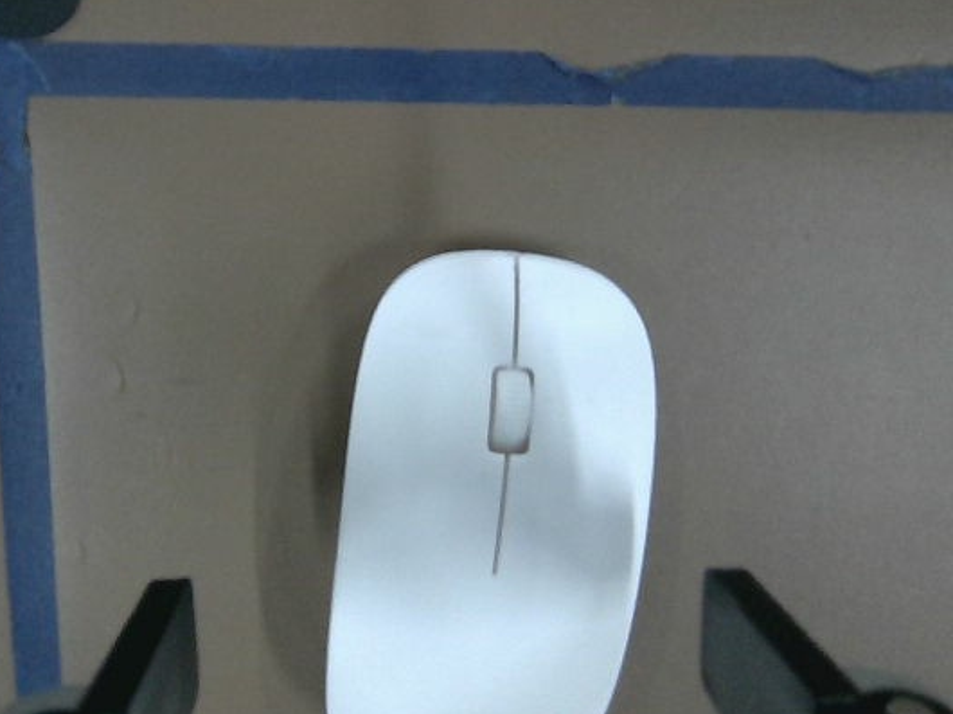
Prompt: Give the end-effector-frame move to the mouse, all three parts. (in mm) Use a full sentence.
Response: From the current fingertip position, the mouse is reached by moving 9 millimetres right, 21 millimetres up and 2 millimetres back.

